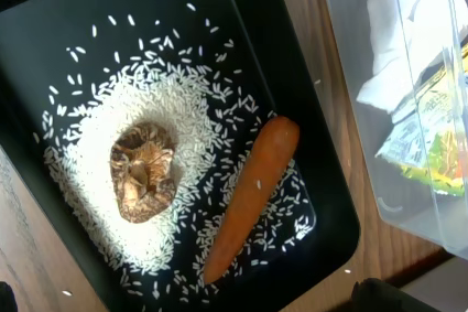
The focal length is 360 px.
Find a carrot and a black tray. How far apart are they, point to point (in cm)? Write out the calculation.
Carrot: at (249, 194), depth ~ 25.5 cm
Black tray: at (19, 73), depth ~ 21.6 cm
Offset in the image plane ~ 16.5 cm
Depth offset = 25.5 - 21.6 = 3.9 cm
Distance = sqrt(offset in the image plane**2 + depth offset**2) = sqrt(16.5**2 + 3.9**2) = 17.0 cm
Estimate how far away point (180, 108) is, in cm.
25.0
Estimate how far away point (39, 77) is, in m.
0.220
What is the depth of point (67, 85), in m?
0.225
